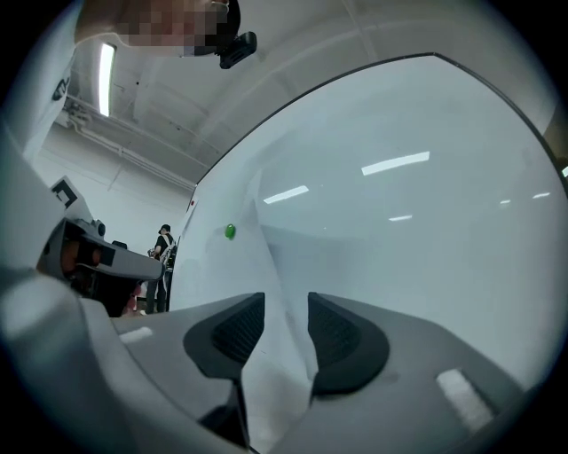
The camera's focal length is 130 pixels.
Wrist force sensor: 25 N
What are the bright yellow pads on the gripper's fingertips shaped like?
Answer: The pads are black, not yellow.
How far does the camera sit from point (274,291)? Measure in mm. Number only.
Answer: 167
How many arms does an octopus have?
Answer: Eight
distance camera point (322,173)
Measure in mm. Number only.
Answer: 173
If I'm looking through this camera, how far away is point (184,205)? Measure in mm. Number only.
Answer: 2584
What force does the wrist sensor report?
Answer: 25 N
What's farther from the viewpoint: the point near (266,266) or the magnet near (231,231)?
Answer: magnet
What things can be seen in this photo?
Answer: A gripper, a whiteboard, a small green object, ceiling lights and a person in the background are in view.
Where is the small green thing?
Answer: It is on the large shiny white surface.
